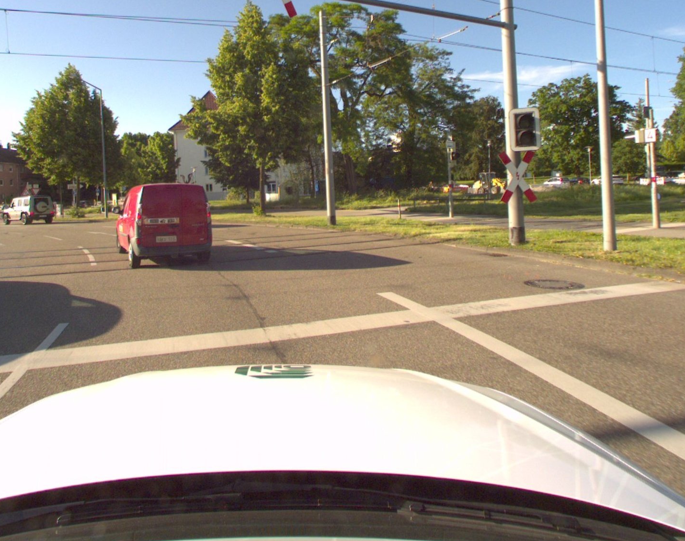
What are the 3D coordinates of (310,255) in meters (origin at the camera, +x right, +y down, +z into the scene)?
(-0.80, -0.34, 10.87)

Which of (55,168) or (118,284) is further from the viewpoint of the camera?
(55,168)

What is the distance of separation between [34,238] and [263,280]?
13.4 meters

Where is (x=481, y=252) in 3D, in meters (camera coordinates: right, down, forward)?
(3.04, -0.47, 11.20)

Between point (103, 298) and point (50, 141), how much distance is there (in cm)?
3172

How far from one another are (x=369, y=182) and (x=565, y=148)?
45.6 m

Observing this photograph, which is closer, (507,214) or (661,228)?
(661,228)

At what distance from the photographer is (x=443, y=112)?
3593 centimetres

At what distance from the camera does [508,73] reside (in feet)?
37.0

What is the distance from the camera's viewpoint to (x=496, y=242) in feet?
40.0

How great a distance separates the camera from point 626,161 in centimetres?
6546

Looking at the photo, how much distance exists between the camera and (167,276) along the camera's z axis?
8.20m

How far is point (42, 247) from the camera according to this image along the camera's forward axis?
515 inches

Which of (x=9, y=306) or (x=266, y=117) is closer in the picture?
(x=9, y=306)

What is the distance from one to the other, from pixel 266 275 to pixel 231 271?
2.64ft

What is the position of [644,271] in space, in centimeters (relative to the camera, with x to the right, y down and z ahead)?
(472, -7, 843)

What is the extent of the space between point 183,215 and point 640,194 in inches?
1183

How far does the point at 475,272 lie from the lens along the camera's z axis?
338 inches

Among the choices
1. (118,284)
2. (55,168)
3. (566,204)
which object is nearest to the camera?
(118,284)

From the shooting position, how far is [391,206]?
1196 inches

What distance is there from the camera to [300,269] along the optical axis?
9.00m

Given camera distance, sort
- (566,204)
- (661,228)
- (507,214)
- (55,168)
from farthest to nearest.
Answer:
(55,168)
(566,204)
(507,214)
(661,228)

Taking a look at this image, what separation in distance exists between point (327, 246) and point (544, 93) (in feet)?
234
